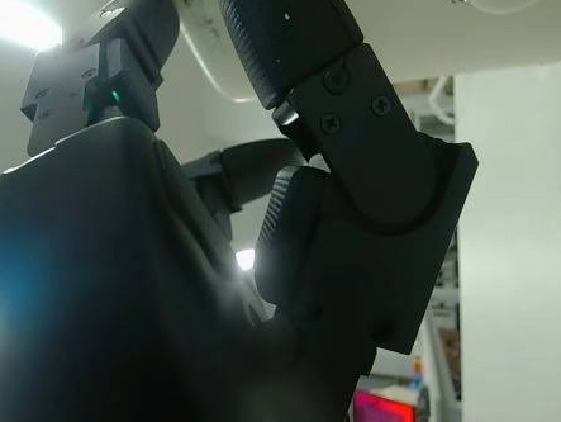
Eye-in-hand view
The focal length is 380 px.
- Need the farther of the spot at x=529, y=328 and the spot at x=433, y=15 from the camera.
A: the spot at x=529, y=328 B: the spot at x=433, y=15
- A: the spot at x=529, y=328
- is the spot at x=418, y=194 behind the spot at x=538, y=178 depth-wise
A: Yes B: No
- B: No
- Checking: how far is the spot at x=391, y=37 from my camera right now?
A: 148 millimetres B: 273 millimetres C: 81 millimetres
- A: 148 millimetres
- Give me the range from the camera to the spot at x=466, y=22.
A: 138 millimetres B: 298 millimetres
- A: 138 millimetres
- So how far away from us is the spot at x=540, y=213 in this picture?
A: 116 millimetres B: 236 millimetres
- B: 236 millimetres
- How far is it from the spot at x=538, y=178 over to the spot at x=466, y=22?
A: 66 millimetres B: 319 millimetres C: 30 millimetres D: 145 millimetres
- D: 145 millimetres
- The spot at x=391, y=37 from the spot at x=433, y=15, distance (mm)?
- 16 millimetres
